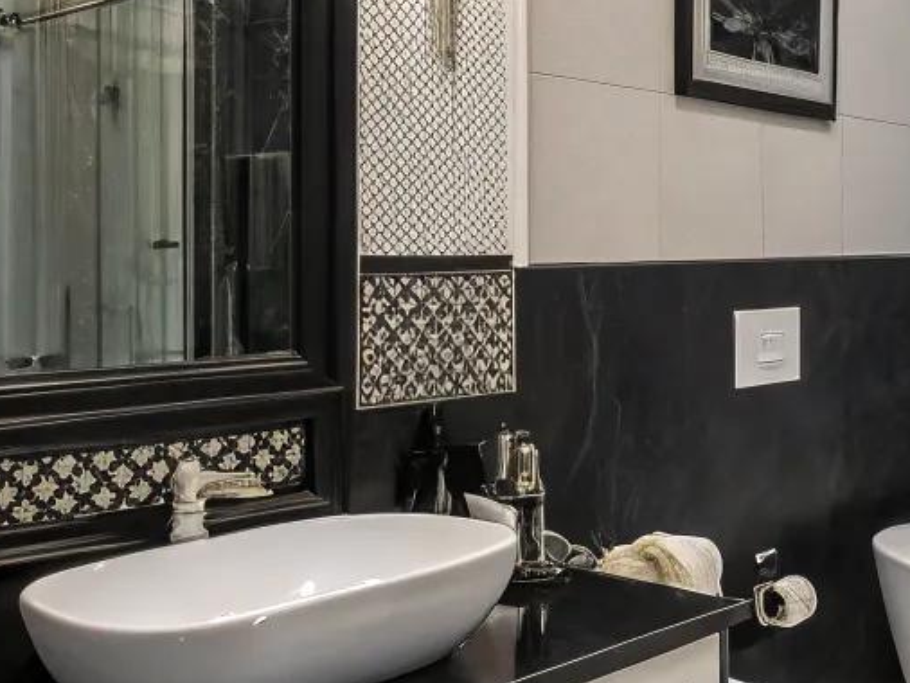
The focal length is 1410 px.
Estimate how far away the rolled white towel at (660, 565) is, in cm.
227.7
